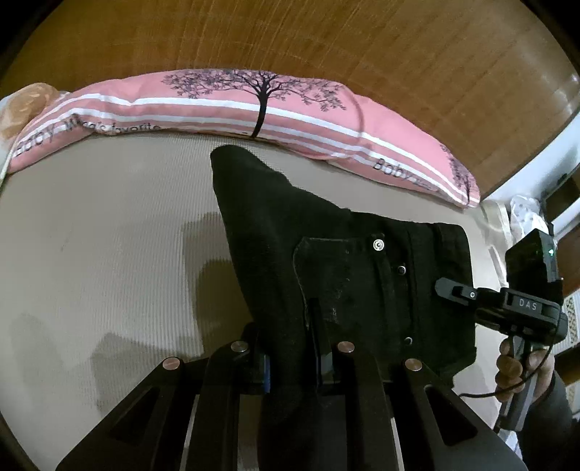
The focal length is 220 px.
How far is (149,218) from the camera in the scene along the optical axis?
172mm

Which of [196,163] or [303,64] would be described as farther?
[303,64]

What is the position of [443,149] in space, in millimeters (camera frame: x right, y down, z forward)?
(387, -242, 434)

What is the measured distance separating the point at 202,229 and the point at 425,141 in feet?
1.50

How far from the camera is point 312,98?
10.00 inches

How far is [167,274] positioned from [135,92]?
9.10 inches

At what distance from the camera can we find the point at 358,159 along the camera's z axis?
309 mm

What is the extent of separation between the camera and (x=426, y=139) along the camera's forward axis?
386mm

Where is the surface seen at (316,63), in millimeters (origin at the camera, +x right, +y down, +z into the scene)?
(49, -351, 325)

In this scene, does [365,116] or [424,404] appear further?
[365,116]

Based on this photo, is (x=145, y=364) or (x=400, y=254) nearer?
(x=145, y=364)

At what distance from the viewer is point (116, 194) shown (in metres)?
0.17

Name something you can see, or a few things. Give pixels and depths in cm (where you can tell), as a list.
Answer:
- metal button (378, 245)
- beige mattress (109, 236): 14.7 cm
- wooden headboard (326, 36)
- black pants (326, 261)
- long pink striped pillow (290, 112): 24.4 cm

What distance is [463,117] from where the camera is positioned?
1.342 feet

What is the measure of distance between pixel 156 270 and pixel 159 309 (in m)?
0.03

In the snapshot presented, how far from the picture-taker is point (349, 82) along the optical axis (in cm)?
36.3

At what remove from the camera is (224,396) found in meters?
0.05

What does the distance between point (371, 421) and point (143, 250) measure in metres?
0.19
